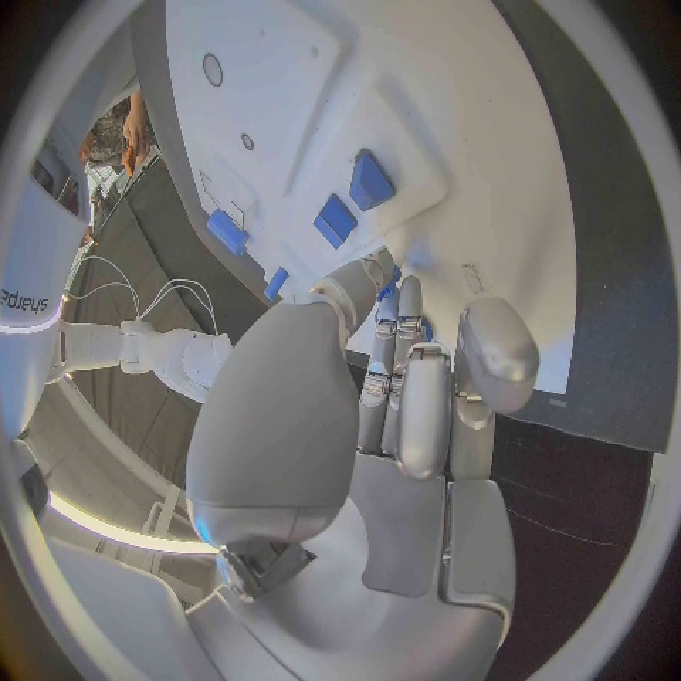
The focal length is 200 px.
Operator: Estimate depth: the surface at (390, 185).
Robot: The camera is 82 millimetres from the surface at (390, 185).
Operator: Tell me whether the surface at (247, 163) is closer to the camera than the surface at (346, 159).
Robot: No.
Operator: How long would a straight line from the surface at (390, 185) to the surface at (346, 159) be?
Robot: It comes to 26 millimetres.
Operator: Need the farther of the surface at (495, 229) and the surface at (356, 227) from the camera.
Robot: The surface at (356, 227).
